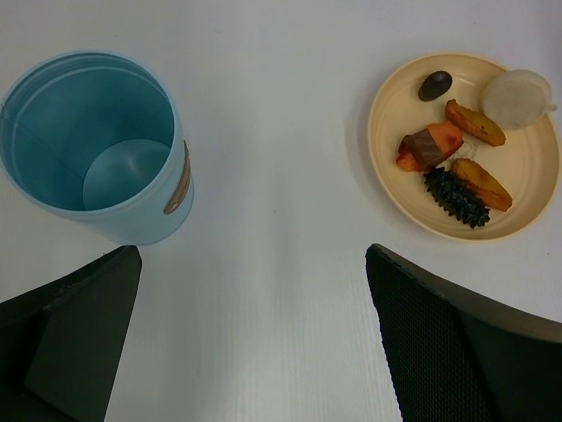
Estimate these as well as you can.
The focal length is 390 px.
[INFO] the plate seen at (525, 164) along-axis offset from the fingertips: 212 mm.
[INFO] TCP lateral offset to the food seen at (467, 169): 215 mm right.
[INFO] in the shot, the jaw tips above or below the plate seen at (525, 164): Below.
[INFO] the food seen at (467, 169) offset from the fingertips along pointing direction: 194 mm.
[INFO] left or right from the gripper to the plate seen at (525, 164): Right.
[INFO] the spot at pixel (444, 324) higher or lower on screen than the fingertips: Lower.
